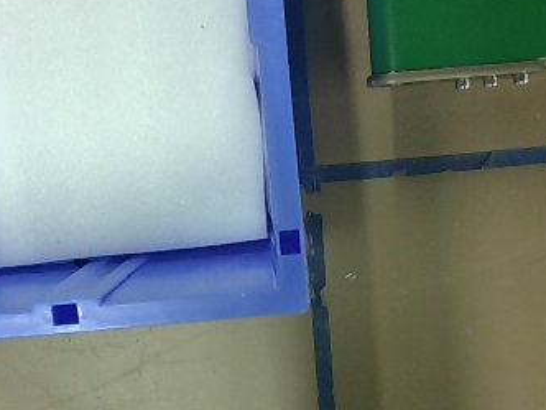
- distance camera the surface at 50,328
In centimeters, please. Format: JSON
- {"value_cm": 31.2}
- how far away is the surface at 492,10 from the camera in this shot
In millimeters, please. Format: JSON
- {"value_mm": 374}
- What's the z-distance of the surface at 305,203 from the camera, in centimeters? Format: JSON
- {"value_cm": 44.9}
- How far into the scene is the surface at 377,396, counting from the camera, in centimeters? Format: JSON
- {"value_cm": 45.6}
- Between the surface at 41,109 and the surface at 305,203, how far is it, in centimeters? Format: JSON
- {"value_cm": 15.6}
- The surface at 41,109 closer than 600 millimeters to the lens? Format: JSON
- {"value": true}
